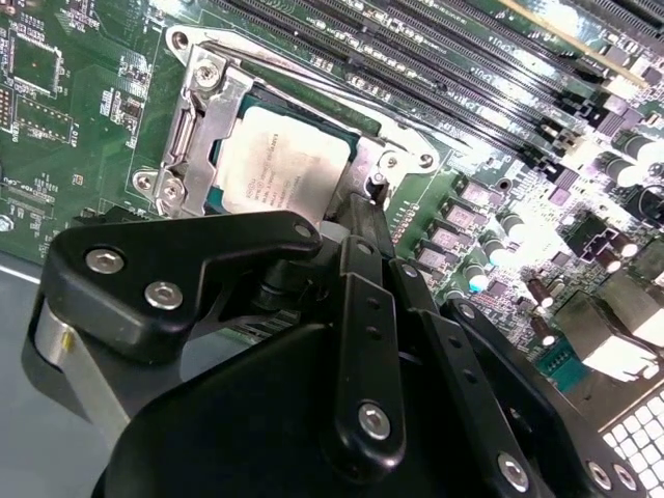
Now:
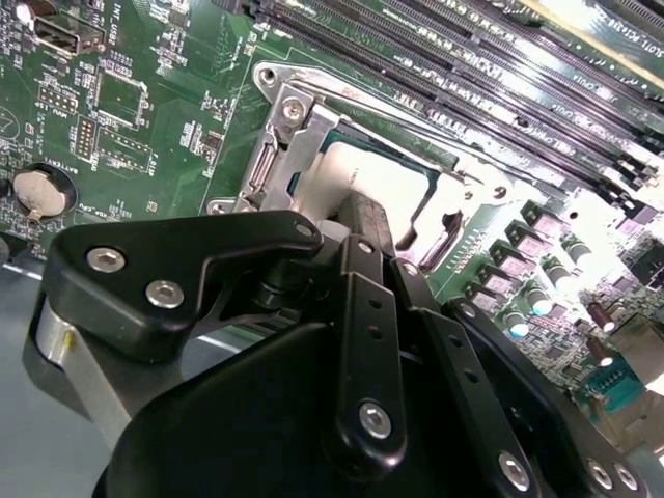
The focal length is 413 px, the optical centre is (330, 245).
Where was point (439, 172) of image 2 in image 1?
[358, 137]
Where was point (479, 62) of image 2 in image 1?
[392, 23]
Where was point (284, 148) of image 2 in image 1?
[202, 115]
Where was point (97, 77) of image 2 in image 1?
[9, 41]
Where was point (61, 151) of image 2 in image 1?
out of view
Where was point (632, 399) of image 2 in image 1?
[579, 381]
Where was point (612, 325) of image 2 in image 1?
[550, 301]
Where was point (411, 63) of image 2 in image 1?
[324, 25]
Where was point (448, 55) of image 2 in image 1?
[359, 15]
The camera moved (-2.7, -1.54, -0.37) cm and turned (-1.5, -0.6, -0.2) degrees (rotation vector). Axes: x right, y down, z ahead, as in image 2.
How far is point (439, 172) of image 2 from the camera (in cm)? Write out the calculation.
Match in image 1: (358, 137)
Lens distortion: small
Corrected for the turn = (358, 137) rotated by (1.5, 0.6, 0.2) degrees = (363, 125)
Disparity in x = 363 - 439 = -76 px
Pixels from centre = 363 - 330 = 33 px
Depth = (focal length × move right - pixels from centre × move ahead) / disparity = (413 × (-2.7) - 33 × (-0.37)) / (-76) = (-1115.1 - (-12.21)) / (-76) = -1102.89 / (-76) = 14.5 cm
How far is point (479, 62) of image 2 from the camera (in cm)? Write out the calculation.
Match in image 1: (392, 23)
Lens distortion: small
Corrected for the turn = (392, 23) rotated by (1.5, 0.6, 0.2) degrees = (398, 9)
Disparity in x = 398 - 479 = -81 px
Pixels from centre = 398 - 330 = 68 px
Depth = (focal length × move right - pixels from centre × move ahead) / disparity = (413 × (-2.7) - 68 × (-0.37)) / (-81) = (-1115.1 - (-25.16)) / (-81) = -1089.94 / (-81) = 13.5 cm
